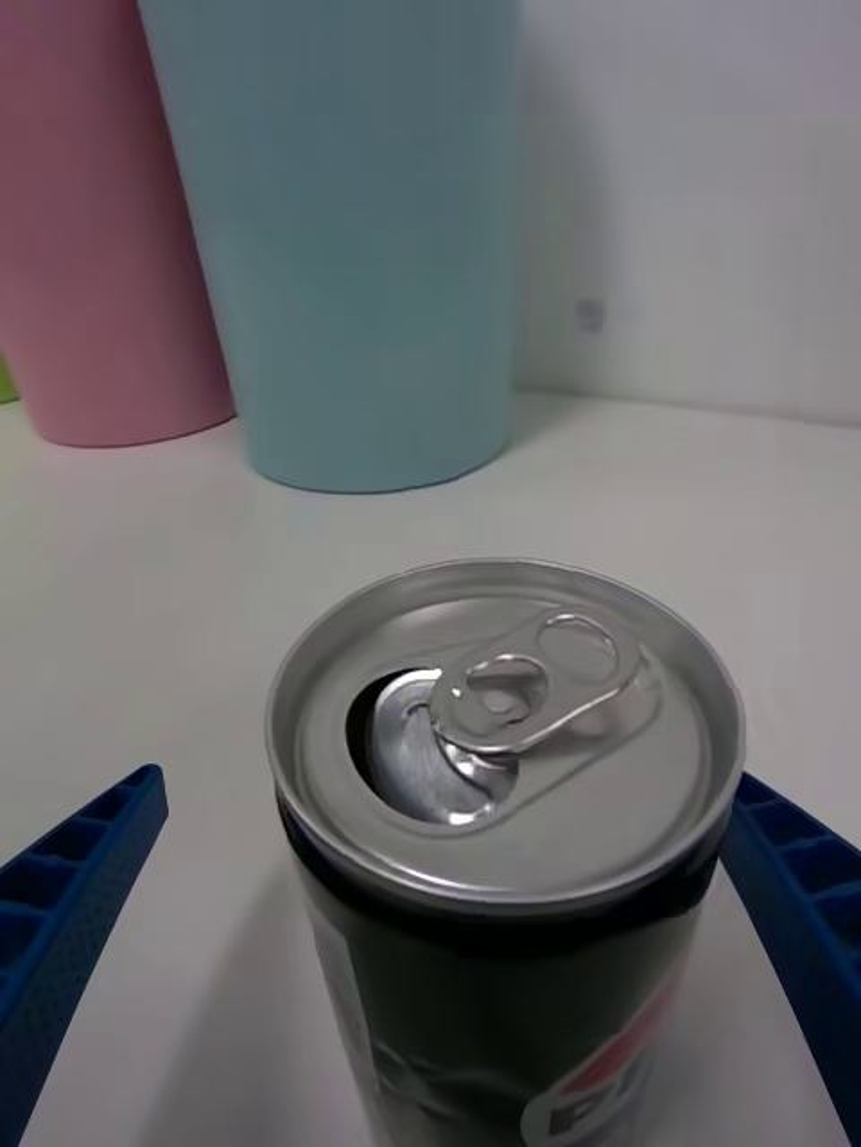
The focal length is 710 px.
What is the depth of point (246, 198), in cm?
27.4
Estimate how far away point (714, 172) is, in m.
0.345
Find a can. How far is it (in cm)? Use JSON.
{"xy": [503, 843], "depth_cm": 6.6}
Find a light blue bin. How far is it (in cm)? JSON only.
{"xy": [354, 212], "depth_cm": 27.1}
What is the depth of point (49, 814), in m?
0.192
